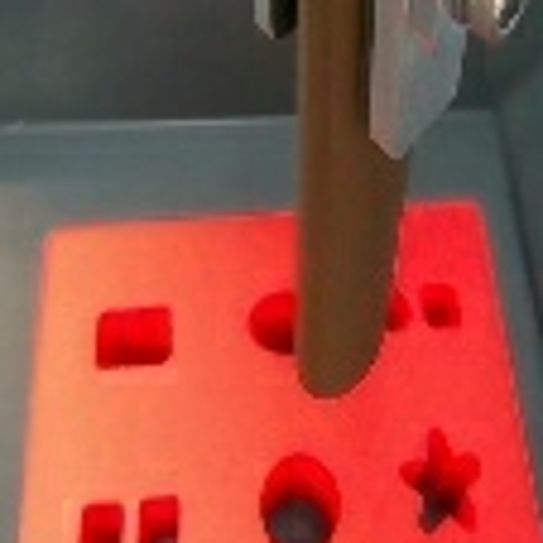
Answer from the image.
Q: Which of these is closer to the viewer: point (468, 324) or point (497, 271)?
A: Point (468, 324), by the look of it.
Q: What's the camera's distance to point (247, 233)? A rough figure will do.
A: It's about 394 mm away.
Q: Depth of point (526, 285) from the viewer? A rough figure will do.
A: Somewhere near 439 mm.
Q: Depth to point (497, 112), please. A rough figure will do.
A: The camera is 488 mm from point (497, 112).
